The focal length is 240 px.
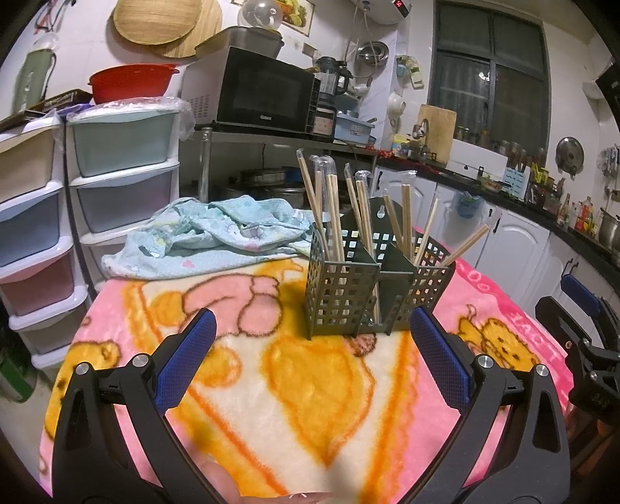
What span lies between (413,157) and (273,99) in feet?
4.642

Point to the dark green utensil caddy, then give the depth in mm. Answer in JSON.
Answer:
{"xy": [372, 287], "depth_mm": 249}

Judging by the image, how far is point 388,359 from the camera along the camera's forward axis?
25.1 centimetres

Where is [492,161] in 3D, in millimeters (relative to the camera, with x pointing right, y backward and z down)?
(1413, -1362, -666)

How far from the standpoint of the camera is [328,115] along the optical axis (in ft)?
3.144

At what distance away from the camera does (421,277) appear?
0.257 meters

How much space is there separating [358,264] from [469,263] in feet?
4.539

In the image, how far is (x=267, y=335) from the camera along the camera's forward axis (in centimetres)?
26.4

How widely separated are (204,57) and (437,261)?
0.896 m

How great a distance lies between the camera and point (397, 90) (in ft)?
5.080

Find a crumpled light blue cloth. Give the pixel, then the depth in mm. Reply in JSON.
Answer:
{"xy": [216, 236], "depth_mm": 404}

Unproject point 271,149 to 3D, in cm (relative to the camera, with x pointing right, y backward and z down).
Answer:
(-20.9, -123.1, -54.0)

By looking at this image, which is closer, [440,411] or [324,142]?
[440,411]

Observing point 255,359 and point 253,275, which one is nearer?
point 255,359

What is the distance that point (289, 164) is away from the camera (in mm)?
1386

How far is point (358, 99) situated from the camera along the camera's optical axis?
1367 mm

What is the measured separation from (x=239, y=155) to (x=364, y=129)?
75.3cm

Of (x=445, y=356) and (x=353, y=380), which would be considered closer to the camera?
(x=445, y=356)

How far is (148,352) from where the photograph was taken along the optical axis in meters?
0.199
